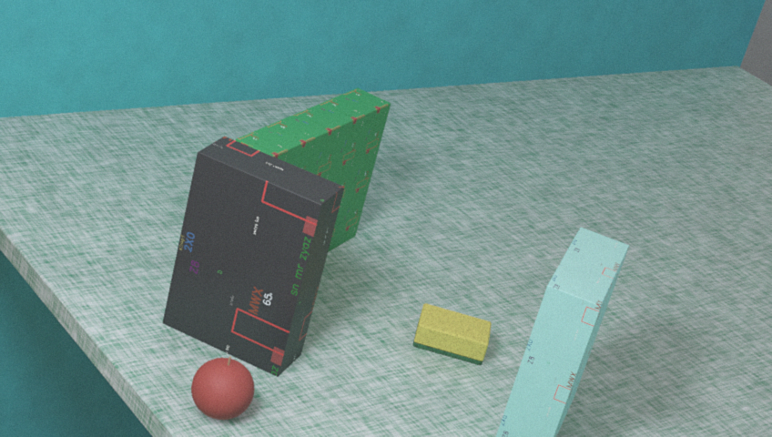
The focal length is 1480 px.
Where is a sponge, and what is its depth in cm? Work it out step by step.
Pixel: (452, 334)
Edges: (418, 324), (488, 344)
Apparent span = √((488 − 418)² + (344 − 324)²) = 73 px
Actual span ≈ 8.9 cm
Distance = focal length × actual span / apparent span = 1480 × 8.9 / 73 = 180.4 cm
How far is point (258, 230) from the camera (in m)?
1.644
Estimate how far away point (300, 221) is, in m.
1.617
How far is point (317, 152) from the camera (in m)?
1.827
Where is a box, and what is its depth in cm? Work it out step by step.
Pixel: (251, 254)
Edges: (180, 238), (321, 274)
Apparent span = √((321 − 180)² + (274 − 238)²) = 146 px
Actual span ≈ 16.7 cm
Distance = focal length × actual span / apparent span = 1480 × 16.7 / 146 = 169.3 cm
